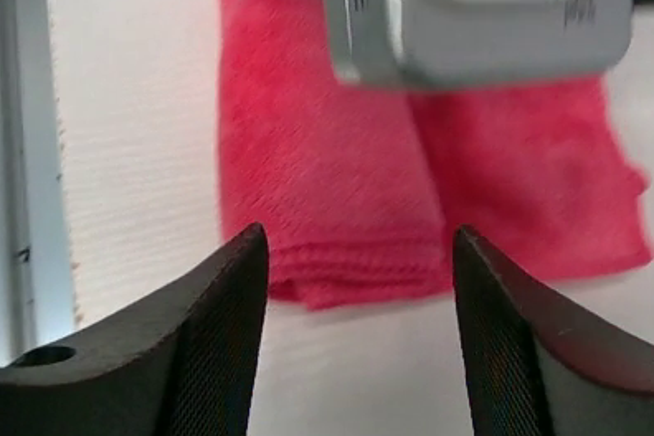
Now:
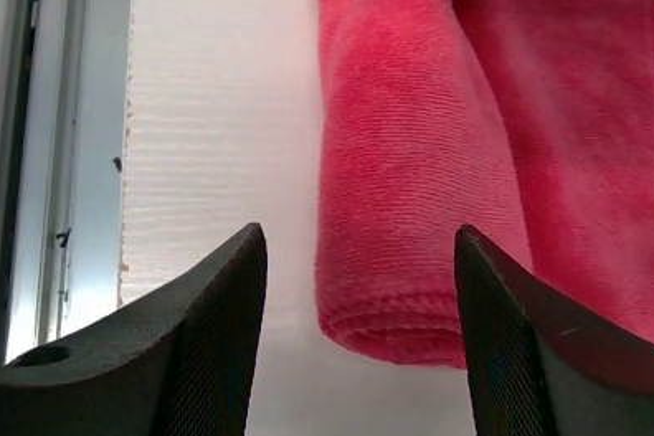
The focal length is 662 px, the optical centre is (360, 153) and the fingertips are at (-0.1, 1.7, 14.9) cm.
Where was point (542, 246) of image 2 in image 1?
[459, 180]
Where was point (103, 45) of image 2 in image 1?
[33, 75]
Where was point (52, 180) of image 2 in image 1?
[7, 205]
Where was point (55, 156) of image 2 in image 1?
[7, 182]
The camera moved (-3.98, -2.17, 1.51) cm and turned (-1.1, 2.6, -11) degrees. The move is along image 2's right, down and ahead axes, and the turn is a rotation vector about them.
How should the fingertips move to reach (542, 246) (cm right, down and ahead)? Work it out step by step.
Same point in image 1: (459, 180)
Lens distortion: small
Without the rotation = (459, 180) rotated by (1.1, -2.6, 11) degrees = (423, 183)
Parallax in x = 423 - 542 = -119 px
Pixels from centre = 423 - 360 = 63 px
Depth = (focal length * move right - pixels from centre * move ahead) / parallax = (662 * (-3.98) - 63 * 1.51) / (-119) = (-2634.76 - 95.13) / (-119) = -2729.89 / (-119) = 22.9 cm
Right of the camera = (x - centre x) * depth / focal length = (542 - 360) * 22.9 / 662 = 6.3 cm
Down from the camera = (y - centre y) * depth / focal length = (246 - 153) * 22.9 / 662 = 3.2 cm
From the fingertips = (right, down, depth) - fingertips = (6.3, 3.2, 22.9) - (-0.1, 1.7, 14.9) = (6.4, 1.5, 8.0) cm
Between the fingers? no
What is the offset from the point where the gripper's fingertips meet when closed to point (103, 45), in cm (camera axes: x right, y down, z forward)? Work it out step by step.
Same point in image 1: (33, 75)
Lens distortion: small
Without the rotation = (33, 75) rotated by (1.1, -2.6, 11) degrees = (17, -5)
Parallax in x = 17 - 103 = -86 px
Pixels from centre = 17 - 360 = -343 px
Depth = (focal length * move right - pixels from centre * move ahead) / parallax = (662 * (-3.98) - (-343) * 1.51) / (-86) = (-2634.76 - (-517.93)) / (-86) = -2116.83 / (-86) = 24.6 cm
Right of the camera = (x - centre x) * depth / focal length = (103 - 360) * 24.6 / 662 = -9.6 cm
Down from the camera = (y - centre y) * depth / focal length = (45 - 153) * 24.6 / 662 = -4.0 cm
From the fingertips = (right, down, depth) - fingertips = (-9.6, -4.0, 24.6) - (-0.1, 1.7, 14.9) = (-9.5, -5.7, 9.7) cm
Between the fingers? no
